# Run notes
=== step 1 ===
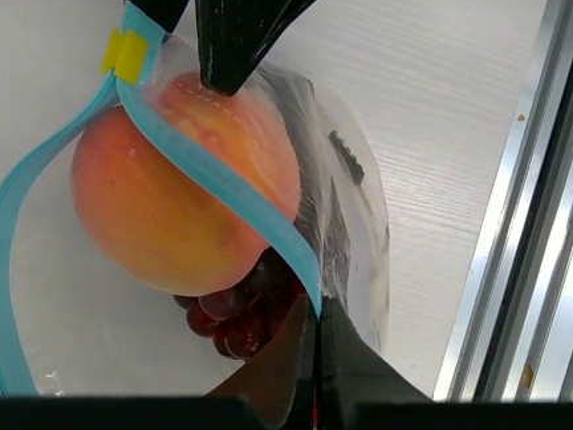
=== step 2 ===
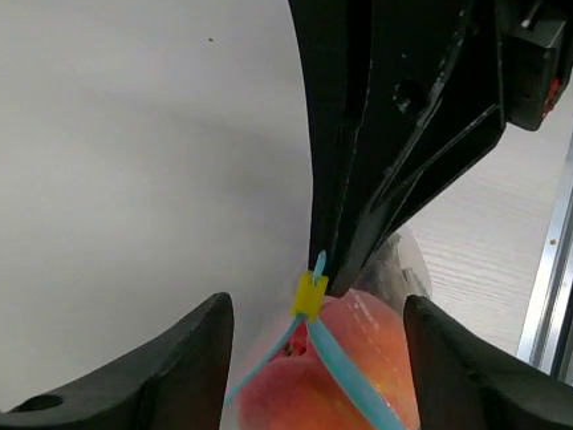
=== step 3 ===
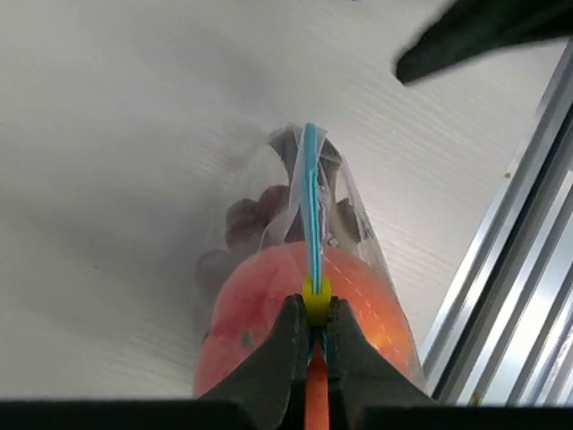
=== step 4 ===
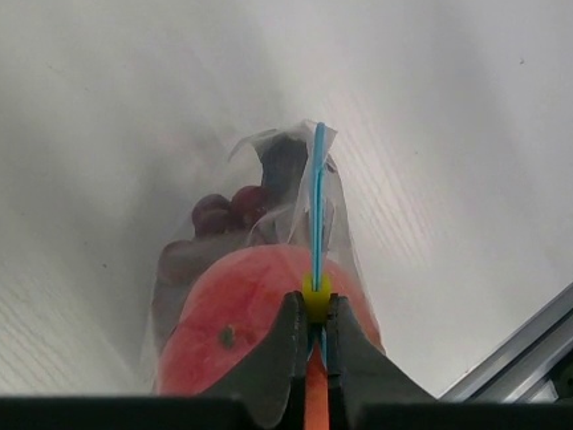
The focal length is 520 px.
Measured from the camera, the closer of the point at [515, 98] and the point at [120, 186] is the point at [120, 186].
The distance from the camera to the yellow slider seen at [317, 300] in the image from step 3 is 0.14 m.
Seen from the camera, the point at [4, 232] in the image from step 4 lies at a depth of 0.28 m.
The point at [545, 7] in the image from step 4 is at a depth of 0.39 m.
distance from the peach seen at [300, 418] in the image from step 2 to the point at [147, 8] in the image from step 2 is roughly 0.33 m
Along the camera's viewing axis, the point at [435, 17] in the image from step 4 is 0.36 m out.
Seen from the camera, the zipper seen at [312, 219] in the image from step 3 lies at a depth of 0.14 m.
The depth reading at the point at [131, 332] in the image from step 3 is 0.31 m.
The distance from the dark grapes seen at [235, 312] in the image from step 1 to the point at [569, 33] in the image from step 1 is 0.28 m.
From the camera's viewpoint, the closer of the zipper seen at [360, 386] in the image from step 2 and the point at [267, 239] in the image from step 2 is the zipper seen at [360, 386] in the image from step 2.
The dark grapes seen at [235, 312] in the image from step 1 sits 0.22 m from the camera.
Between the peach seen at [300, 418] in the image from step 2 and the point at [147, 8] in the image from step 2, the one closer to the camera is the peach seen at [300, 418] in the image from step 2.
